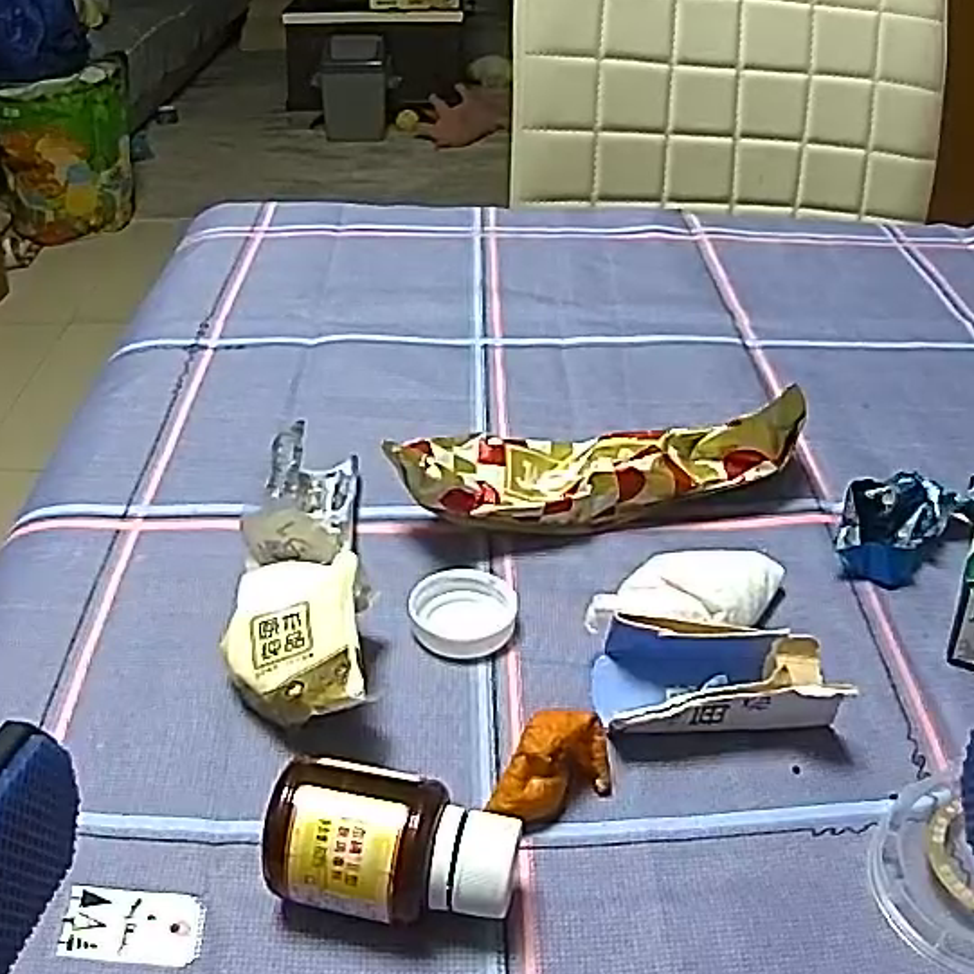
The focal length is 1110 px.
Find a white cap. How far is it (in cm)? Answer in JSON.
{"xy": [461, 613], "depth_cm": 41.4}
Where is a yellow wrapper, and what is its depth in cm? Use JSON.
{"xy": [296, 640], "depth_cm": 36.1}
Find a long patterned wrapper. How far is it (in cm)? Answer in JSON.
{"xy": [602, 468], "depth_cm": 46.0}
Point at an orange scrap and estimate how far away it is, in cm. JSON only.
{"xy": [557, 766], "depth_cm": 33.7}
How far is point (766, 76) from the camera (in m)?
0.940
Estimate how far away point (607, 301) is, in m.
0.669
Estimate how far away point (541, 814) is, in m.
0.331
